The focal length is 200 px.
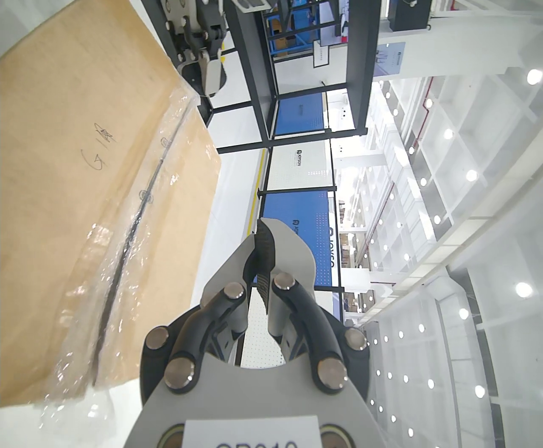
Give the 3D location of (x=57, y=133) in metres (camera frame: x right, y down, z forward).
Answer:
(-0.127, -0.058, 0.118)

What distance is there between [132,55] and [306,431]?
0.261 m

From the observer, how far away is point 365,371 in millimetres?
63

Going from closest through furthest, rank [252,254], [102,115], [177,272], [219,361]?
[219,361] → [252,254] → [102,115] → [177,272]

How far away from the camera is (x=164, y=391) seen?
2.17 inches

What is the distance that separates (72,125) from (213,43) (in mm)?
168

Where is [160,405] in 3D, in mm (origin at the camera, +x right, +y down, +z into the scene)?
(-27, 47, 52)

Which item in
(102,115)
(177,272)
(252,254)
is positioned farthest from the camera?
(177,272)

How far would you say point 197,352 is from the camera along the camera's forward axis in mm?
63

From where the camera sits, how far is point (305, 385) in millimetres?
57

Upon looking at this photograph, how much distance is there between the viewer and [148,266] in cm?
18.9

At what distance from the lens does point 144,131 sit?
0.581ft

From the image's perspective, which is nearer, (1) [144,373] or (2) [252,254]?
(1) [144,373]

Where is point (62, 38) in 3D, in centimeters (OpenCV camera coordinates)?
(-13.5, -12.7, 11.8)

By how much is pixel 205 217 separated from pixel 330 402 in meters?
0.270

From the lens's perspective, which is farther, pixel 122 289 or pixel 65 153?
pixel 122 289

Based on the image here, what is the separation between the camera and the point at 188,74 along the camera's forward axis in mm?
244

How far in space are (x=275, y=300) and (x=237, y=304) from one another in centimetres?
1.5

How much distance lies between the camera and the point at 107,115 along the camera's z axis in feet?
0.478

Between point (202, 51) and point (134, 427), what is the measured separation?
0.988 feet

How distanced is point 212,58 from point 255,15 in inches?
25.64

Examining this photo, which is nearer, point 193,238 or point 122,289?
point 122,289

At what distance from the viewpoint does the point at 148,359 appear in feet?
0.214
